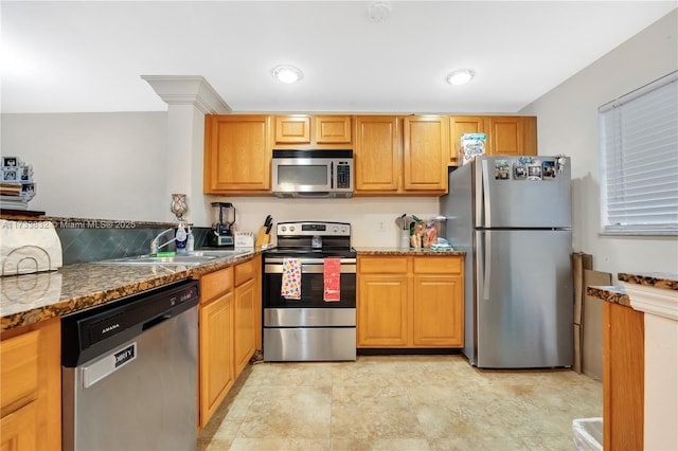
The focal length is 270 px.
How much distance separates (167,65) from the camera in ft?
7.11

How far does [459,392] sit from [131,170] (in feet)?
12.4

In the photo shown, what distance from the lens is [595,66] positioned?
204 cm

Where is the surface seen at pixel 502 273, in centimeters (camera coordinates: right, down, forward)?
(125, 37, 209)

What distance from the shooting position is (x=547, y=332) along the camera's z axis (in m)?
2.09

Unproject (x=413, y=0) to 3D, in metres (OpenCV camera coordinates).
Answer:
(0.42, -1.26, 1.53)

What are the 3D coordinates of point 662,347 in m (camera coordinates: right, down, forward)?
(0.65, 0.25, 0.55)

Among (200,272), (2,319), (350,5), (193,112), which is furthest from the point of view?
(193,112)

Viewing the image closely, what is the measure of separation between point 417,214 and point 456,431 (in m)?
1.92

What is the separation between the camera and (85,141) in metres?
3.10

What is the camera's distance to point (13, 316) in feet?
1.69

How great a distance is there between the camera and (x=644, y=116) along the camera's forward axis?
1719mm

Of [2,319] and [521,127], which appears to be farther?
[521,127]

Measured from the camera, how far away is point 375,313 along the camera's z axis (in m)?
2.34

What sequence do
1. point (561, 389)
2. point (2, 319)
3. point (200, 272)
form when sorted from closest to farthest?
point (2, 319), point (200, 272), point (561, 389)

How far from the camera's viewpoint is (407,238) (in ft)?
9.28

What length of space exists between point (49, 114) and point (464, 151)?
14.9 feet

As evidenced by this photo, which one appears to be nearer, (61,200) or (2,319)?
(2,319)

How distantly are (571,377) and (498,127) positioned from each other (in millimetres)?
2195

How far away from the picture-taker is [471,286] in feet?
7.18

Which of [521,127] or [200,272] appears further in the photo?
[521,127]

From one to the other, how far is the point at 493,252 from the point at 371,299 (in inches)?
40.4

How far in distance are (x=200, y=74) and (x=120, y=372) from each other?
2.32 meters
